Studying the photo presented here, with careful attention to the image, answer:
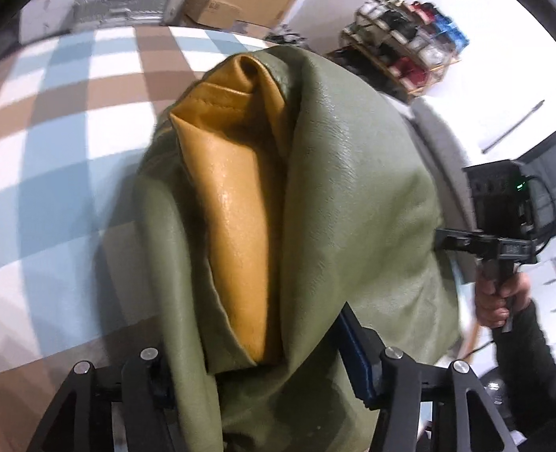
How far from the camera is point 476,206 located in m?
0.262

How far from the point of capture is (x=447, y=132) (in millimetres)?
369

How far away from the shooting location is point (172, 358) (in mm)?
62

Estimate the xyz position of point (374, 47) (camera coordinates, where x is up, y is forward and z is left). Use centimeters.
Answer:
(101.1, 103.0, -53.6)

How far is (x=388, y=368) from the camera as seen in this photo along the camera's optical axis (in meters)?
0.068

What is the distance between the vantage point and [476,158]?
1.151ft

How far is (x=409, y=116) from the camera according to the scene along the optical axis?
0.423m

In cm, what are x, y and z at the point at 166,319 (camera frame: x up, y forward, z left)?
(-2.8, 6.6, 3.4)

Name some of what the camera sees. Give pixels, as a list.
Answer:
- olive-green leather garment (350, 212)

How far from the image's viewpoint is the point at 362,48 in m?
1.078

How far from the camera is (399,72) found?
1.001m
